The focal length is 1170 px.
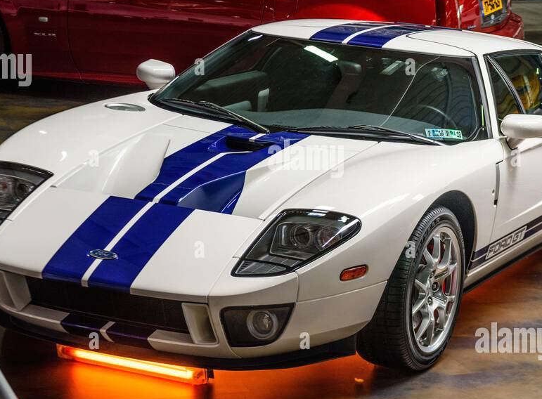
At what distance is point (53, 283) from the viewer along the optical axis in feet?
13.1

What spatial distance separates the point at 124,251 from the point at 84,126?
1.07 metres

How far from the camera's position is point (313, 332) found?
13.1ft

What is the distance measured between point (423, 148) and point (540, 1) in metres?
11.1

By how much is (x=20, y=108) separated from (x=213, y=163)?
4.42m

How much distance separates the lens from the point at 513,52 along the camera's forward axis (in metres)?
5.48

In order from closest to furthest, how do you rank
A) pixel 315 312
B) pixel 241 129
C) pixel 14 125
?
pixel 315 312
pixel 241 129
pixel 14 125

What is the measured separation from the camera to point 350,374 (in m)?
4.47

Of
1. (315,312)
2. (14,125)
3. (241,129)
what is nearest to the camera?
(315,312)

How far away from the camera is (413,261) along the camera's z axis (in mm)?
4219

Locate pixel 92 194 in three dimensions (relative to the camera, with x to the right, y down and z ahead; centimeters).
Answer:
(-66, -2, 431)

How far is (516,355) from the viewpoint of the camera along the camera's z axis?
186 inches

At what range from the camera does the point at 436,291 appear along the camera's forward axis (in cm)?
451

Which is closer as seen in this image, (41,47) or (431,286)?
(431,286)

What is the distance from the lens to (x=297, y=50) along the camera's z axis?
5252 millimetres

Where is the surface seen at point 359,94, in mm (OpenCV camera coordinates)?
(379, -449, 4976)

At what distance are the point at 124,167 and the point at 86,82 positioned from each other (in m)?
5.06

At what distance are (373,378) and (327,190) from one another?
774 millimetres

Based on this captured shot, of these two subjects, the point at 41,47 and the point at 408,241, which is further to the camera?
the point at 41,47

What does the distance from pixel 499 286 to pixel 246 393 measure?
175cm

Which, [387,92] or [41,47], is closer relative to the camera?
[387,92]

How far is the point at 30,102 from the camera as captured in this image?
8748 mm

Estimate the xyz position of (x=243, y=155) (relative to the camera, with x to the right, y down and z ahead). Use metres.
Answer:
(-0.11, -0.17, 4.52)
